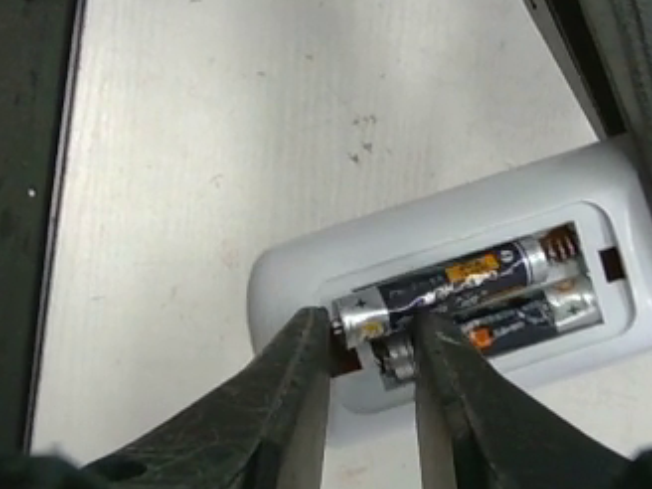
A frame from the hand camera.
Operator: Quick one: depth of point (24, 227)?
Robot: roughly 12.2 in
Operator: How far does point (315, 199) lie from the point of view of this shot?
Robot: roughly 12.9 in
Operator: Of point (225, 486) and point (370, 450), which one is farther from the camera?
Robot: point (370, 450)
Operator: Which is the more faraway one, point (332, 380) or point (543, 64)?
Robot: point (543, 64)
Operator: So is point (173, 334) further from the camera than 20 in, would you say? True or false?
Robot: false
